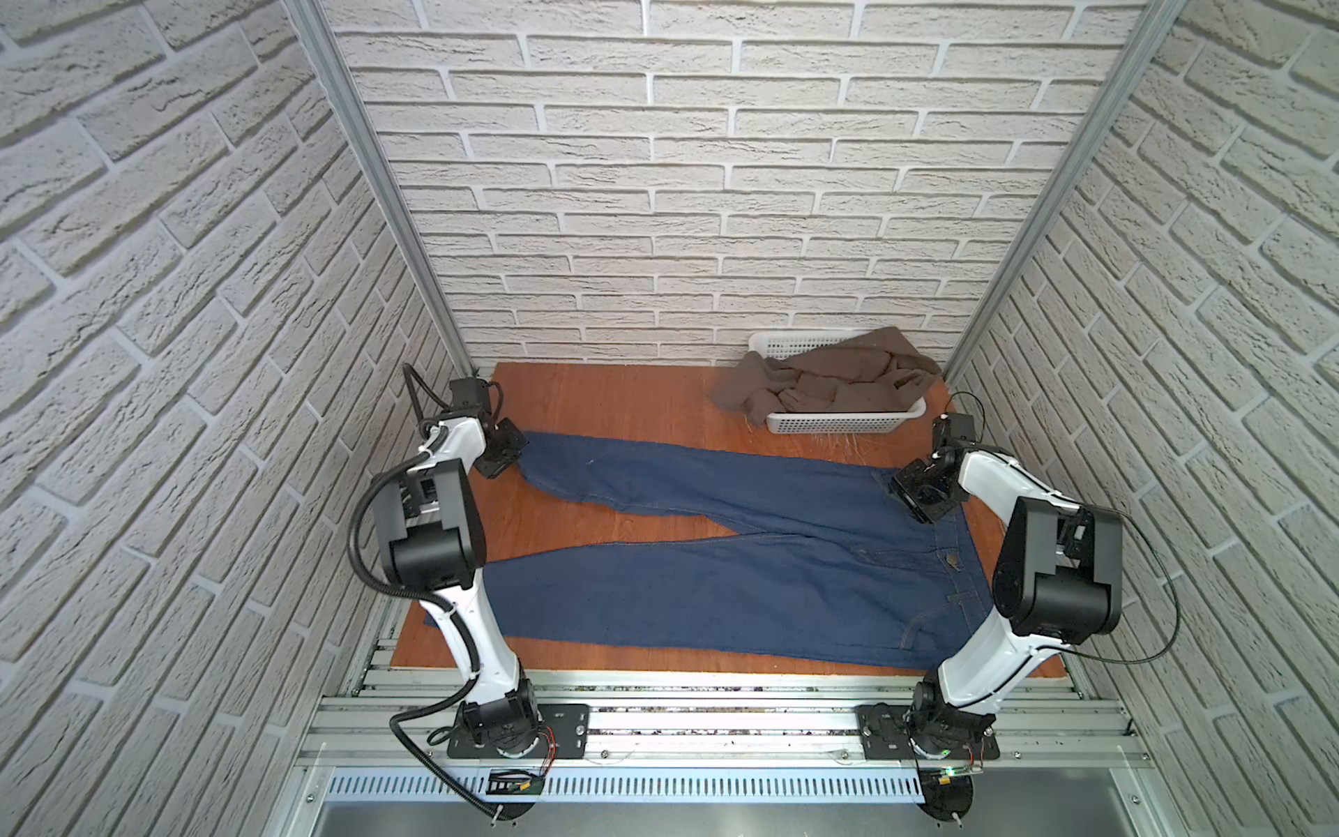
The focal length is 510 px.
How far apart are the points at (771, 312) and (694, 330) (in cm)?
18.4
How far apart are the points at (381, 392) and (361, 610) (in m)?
0.38
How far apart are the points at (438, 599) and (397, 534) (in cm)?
8.6
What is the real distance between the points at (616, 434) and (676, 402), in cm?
16.5
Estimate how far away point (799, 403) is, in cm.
108.6
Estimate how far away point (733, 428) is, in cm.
114.2
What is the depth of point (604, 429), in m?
1.13
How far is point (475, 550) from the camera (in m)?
0.55
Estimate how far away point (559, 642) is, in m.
0.84
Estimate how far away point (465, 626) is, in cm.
58.1
